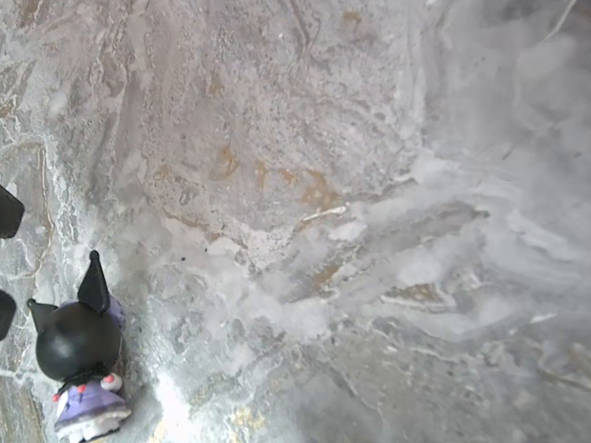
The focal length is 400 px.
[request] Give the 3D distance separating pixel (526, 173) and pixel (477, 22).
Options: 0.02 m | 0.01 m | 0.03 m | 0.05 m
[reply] 0.05 m
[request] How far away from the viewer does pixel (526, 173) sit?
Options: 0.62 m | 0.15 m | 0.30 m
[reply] 0.15 m
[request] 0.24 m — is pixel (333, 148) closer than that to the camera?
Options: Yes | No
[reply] Yes
